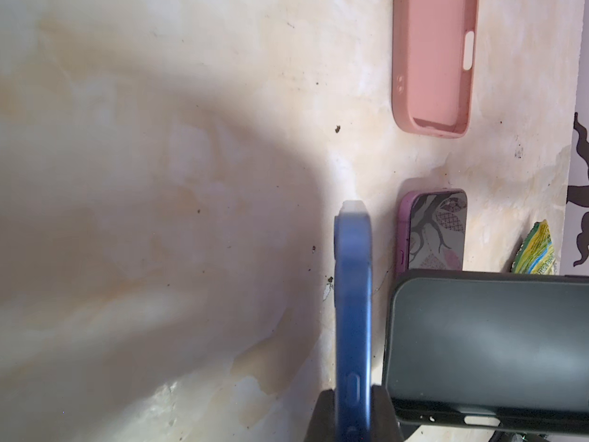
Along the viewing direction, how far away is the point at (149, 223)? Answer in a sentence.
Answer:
The z-distance from the camera to the point at (149, 223) is 10 centimetres.
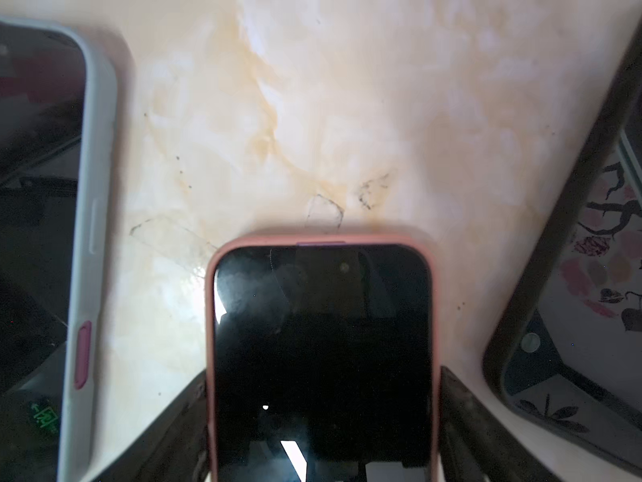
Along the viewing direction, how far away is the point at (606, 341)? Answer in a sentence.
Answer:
The z-distance from the camera to the point at (606, 341) is 9 centimetres.
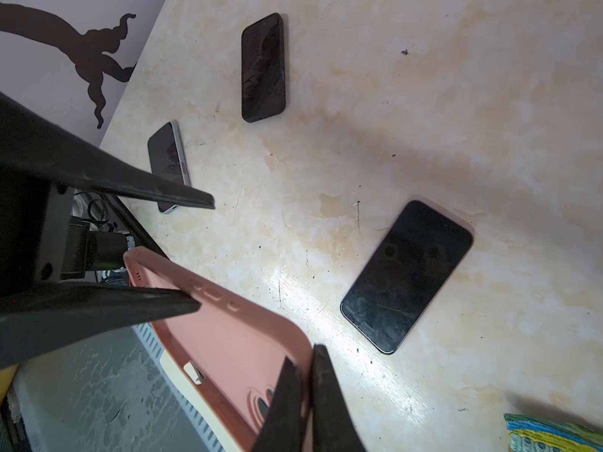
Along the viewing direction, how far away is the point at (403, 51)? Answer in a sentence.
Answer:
The z-distance from the camera to the point at (403, 51) is 29 centimetres.
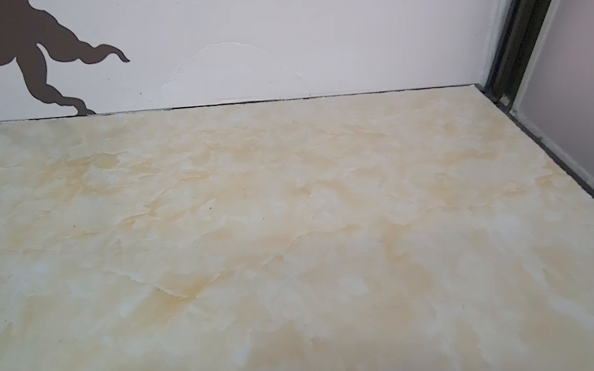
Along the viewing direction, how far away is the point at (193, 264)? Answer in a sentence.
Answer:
The z-distance from the camera to the point at (193, 264) is 25 centimetres.
